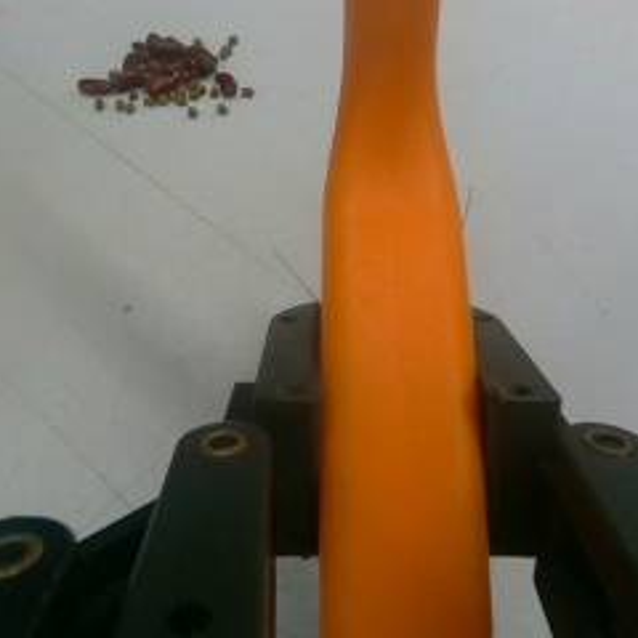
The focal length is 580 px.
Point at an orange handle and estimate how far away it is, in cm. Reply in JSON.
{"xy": [405, 554], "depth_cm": 7.4}
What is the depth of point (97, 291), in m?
0.210
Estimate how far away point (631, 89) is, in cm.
28.8
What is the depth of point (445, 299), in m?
0.091
